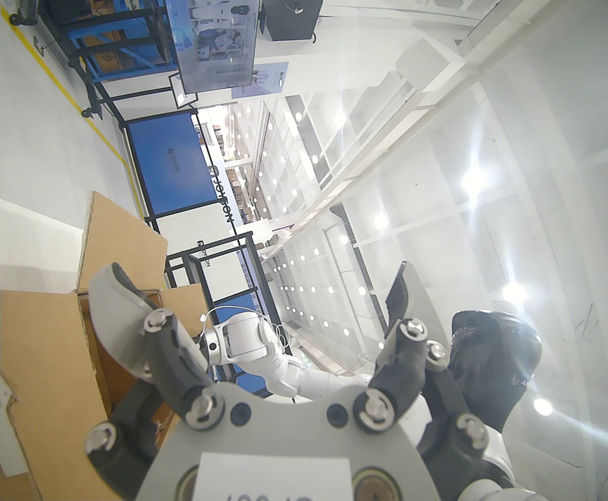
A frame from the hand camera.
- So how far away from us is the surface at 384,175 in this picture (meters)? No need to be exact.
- 5.38 meters
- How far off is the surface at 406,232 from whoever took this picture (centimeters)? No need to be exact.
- 509 centimeters
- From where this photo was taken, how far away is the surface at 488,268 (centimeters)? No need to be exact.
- 402 centimeters
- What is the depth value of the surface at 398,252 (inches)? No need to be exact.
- 207 inches
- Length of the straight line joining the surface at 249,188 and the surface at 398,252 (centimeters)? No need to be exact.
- 419 centimeters
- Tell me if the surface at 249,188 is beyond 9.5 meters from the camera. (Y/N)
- N
